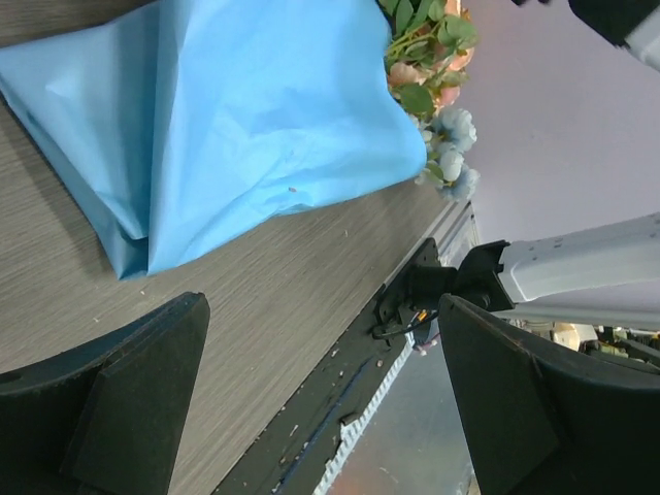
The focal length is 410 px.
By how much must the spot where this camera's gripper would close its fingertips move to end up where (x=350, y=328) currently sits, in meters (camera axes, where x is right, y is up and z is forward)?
(0.026, -0.074, 0.327)

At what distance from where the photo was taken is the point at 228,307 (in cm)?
34.0

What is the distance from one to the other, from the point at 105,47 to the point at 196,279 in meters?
0.17

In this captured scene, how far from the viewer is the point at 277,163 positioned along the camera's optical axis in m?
0.31

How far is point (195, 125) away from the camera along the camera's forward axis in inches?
9.46

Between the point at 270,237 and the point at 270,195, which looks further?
the point at 270,237

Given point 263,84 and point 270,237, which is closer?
point 263,84

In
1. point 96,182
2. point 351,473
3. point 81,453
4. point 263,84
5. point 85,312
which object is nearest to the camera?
point 81,453

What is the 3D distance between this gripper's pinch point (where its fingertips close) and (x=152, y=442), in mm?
71

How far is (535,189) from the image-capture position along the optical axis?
0.73m

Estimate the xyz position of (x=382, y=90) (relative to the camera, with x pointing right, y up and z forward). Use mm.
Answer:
(51, 159, 403)

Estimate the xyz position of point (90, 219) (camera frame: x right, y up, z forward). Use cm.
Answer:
(-14.7, 1.9, 24.6)

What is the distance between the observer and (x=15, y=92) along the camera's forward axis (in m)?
0.21

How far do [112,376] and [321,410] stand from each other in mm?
380

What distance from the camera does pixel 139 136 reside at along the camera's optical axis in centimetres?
24.2

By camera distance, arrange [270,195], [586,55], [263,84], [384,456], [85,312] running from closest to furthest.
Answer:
1. [85,312]
2. [263,84]
3. [270,195]
4. [384,456]
5. [586,55]

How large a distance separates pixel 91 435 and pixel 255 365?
0.29 meters

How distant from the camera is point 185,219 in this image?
0.818 feet

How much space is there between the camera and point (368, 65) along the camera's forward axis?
1.230 feet

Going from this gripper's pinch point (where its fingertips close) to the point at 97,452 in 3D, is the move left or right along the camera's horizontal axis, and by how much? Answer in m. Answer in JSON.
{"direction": "left", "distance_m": 0.042}

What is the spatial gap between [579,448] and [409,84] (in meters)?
0.49

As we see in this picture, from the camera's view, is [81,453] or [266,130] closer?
[81,453]

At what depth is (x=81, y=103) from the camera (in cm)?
22.5

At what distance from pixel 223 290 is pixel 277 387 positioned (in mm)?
115

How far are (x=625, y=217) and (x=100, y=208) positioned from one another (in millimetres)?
765

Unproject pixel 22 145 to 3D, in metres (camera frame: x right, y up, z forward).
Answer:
(-0.176, 0.059, 0.228)

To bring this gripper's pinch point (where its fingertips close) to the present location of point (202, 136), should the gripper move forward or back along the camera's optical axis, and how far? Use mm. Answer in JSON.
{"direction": "forward", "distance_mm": 99}
